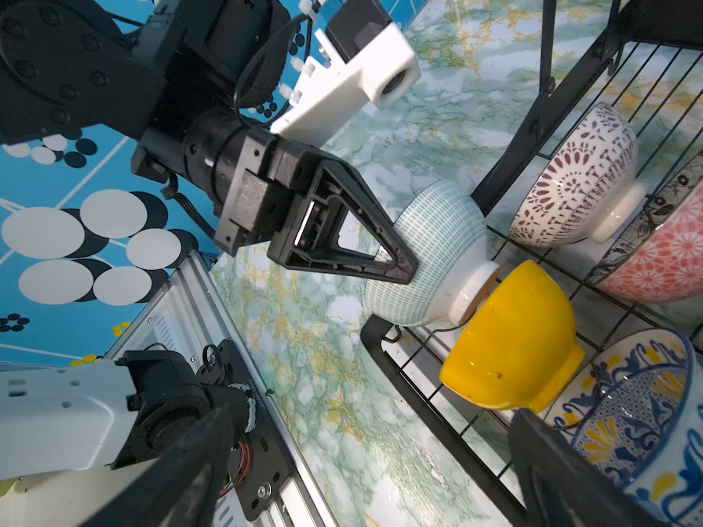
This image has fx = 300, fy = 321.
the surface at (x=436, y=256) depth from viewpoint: 18.5 cm
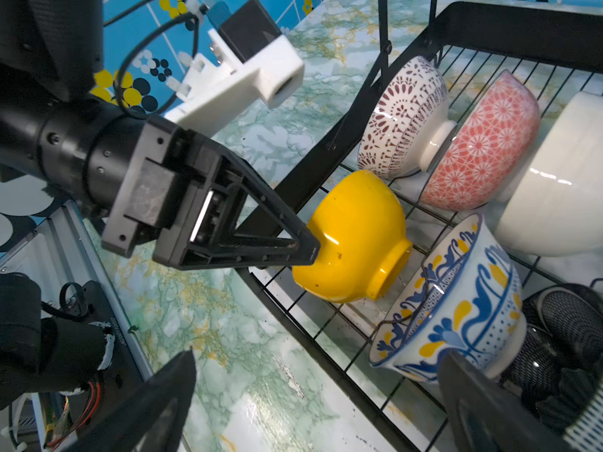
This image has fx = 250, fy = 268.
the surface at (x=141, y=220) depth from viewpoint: 12.8 cm
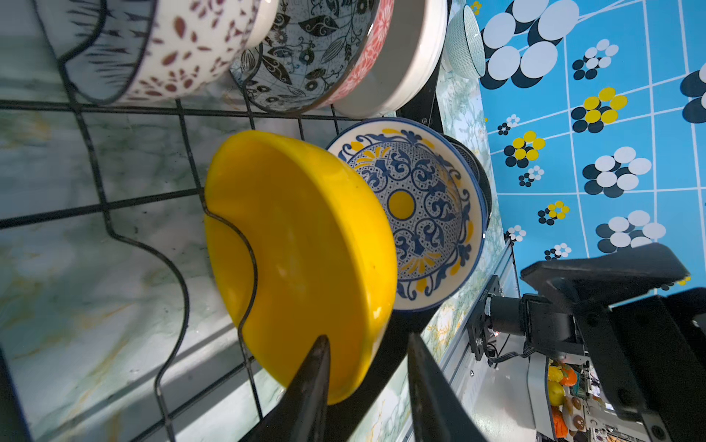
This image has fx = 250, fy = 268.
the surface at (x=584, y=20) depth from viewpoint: 55.5 cm
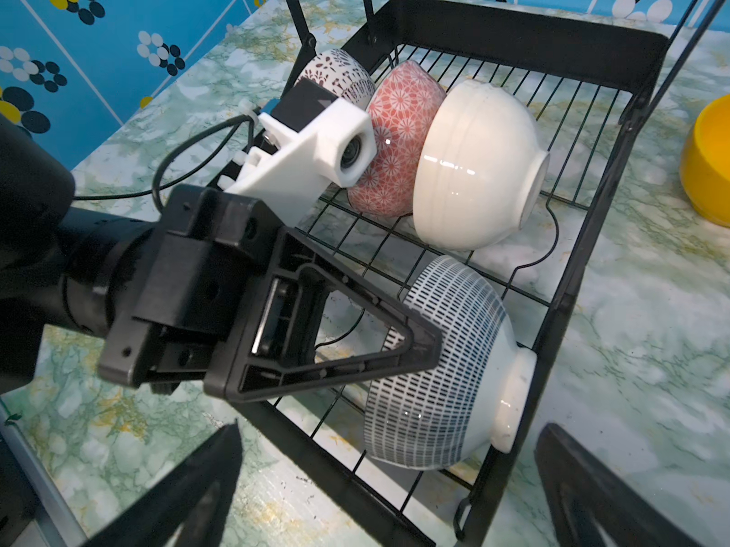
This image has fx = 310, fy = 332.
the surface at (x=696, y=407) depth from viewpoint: 19.6 cm
